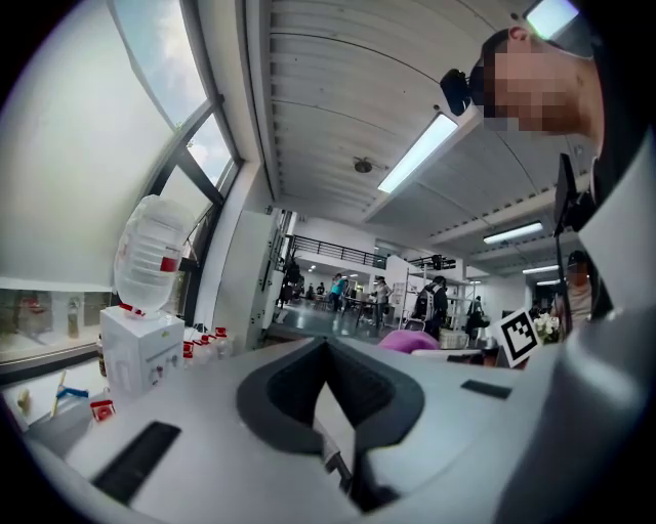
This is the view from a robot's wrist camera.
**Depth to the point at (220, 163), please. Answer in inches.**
56.3 inches

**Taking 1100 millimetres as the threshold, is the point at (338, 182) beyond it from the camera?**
Yep

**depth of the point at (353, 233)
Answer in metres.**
4.717 metres

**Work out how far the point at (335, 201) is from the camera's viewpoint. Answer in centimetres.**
300.0 centimetres

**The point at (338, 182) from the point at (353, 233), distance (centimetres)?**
242.2 centimetres

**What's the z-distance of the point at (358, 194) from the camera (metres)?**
2.660 metres

